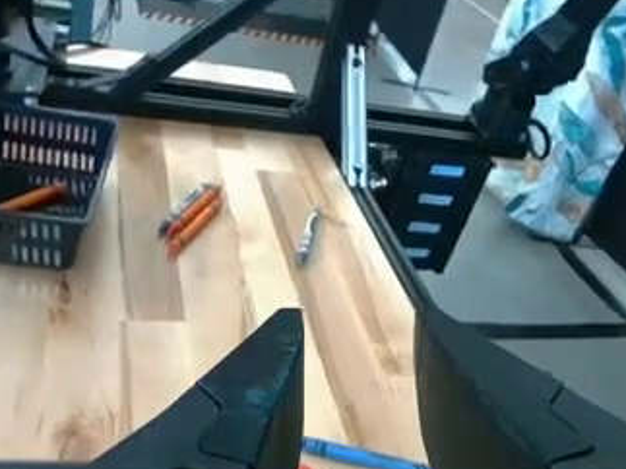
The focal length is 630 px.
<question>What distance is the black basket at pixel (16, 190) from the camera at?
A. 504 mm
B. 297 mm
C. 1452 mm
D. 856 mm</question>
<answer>A</answer>
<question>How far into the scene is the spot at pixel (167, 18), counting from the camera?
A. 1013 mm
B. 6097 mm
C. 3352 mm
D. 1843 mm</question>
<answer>C</answer>
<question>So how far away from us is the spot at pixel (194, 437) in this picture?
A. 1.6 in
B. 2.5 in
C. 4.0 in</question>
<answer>B</answer>
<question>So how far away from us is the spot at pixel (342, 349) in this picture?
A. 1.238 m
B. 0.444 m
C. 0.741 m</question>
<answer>B</answer>
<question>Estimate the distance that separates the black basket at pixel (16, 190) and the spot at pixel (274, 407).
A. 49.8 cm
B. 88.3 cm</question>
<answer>A</answer>
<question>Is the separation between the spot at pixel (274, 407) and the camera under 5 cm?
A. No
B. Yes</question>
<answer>A</answer>
